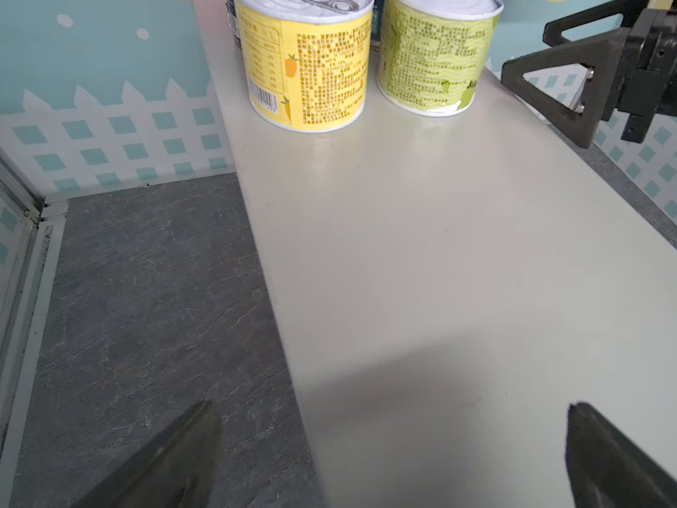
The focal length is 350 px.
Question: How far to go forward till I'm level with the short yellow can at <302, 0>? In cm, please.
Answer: 14.8 cm

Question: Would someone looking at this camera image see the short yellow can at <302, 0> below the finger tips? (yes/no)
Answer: no

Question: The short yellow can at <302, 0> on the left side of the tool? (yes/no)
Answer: yes

